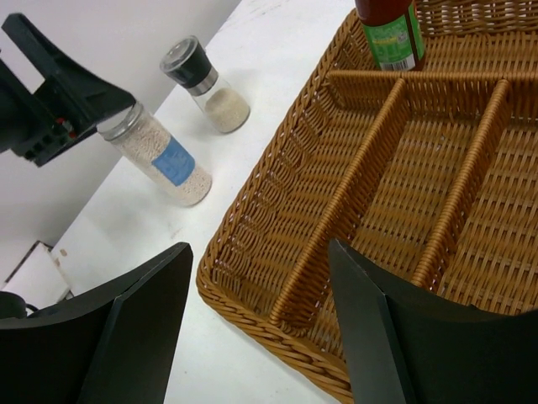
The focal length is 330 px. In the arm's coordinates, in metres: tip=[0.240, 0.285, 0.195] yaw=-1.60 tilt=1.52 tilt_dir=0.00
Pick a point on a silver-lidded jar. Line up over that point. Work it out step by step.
Silver-lidded jar: pixel (186, 63)
Going straight down, the gripper lands at: (367, 335)
Error right in the picture ≈ -0.129 m
Error up in the picture ≈ 0.314 m
Picture right, in the arm's axes = (cos(yaw), sin(yaw)) = (cos(-1.60), sin(-1.60)) = (-0.029, -1.000)
Picture up, in the arm's axes = (-sin(yaw), cos(yaw)) = (1.000, -0.029)
Move = error right × picture right + error up × picture up = -0.129 × (-0.029, -1.000) + 0.314 × (1.000, -0.029) = (0.318, 0.120) m
New position = tip + move = (0.240, 0.285) + (0.318, 0.120) = (0.558, 0.405) m
Distance to move = √(0.318² + 0.120²) = 0.340 m
Lined up before moving (within 0.02 m)? 0.340 ≥ 0.02, so no
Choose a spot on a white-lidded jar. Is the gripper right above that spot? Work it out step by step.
White-lidded jar: pixel (139, 136)
Going straight down, the gripper lands at: (367, 335)
Error right in the picture ≈ -0.188 m
Error up in the picture ≈ 0.220 m
Picture right, in the arm's axes = (cos(yaw), sin(yaw)) = (cos(-1.60), sin(-1.60)) = (-0.029, -1.000)
Picture up, in the arm's axes = (-sin(yaw), cos(yaw)) = (1.000, -0.029)
Move = error right × picture right + error up × picture up = -0.188 × (-0.029, -1.000) + 0.220 × (1.000, -0.029) = (0.225, 0.182) m
New position = tip + move = (0.240, 0.285) + (0.225, 0.182) = (0.465, 0.467) m
Distance to move = √(0.225² + 0.182²) = 0.289 m
Lined up (within 0.02 m)? 0.289 ≥ 0.02, so no
